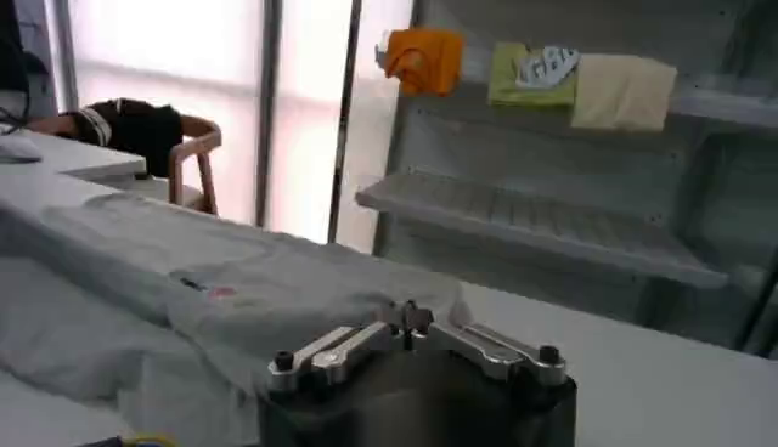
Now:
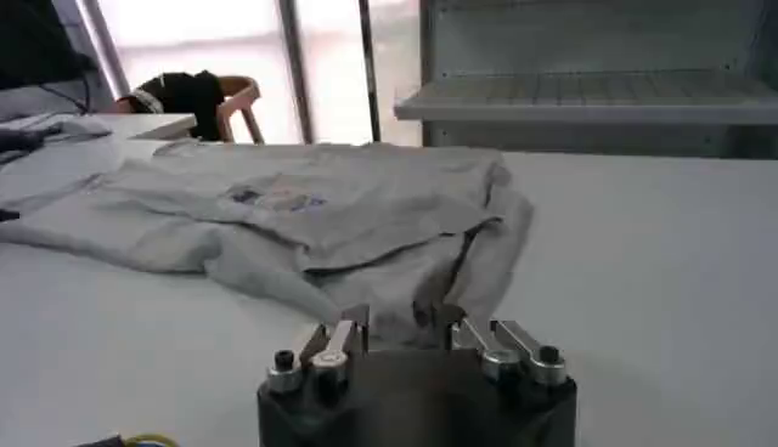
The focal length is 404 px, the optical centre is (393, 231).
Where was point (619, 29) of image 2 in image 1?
[568, 166]
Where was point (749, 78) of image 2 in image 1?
[669, 234]
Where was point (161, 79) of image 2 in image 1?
[117, 104]
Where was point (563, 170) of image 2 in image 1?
[520, 318]
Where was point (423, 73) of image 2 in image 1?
[389, 161]
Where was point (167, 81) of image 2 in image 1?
[123, 108]
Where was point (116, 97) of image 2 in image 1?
[59, 110]
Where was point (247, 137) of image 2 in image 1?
[197, 182]
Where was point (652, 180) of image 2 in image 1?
[602, 347]
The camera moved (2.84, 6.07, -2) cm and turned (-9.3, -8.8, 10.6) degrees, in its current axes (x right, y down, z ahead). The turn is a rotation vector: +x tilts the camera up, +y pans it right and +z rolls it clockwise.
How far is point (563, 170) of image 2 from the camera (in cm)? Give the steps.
In image 1: (520, 318)
Lens distortion: small
Without the rotation = (520, 318) rotated by (9.3, 8.8, -10.6) degrees = (598, 223)
Disparity in y = 223 - 170 = 53 px
Pixels from centre = 223 - 231 = -8 px
Depth = (focal length · move down - pixels from centre · move ahead) / disparity = (404 · 6.07 - (-8) · (-2)) / 53 = (2452.28 - 16) / 53 = 2436.28 / 53 = 46.0 cm
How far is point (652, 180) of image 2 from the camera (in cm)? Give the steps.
In image 1: (602, 347)
Lens distortion: small
Without the rotation = (602, 347) rotated by (9.3, 8.8, -10.6) degrees = (695, 238)
Disparity in y = 238 - 180 = 58 px
Pixels from centre = 238 - 231 = 7 px
Depth = (focal length · move down - pixels from centre · move ahead) / disparity = (404 · 6.07 - 7 · (-2)) / 58 = (2452.28 - (-14)) / 58 = 2466.28 / 58 = 42.5 cm
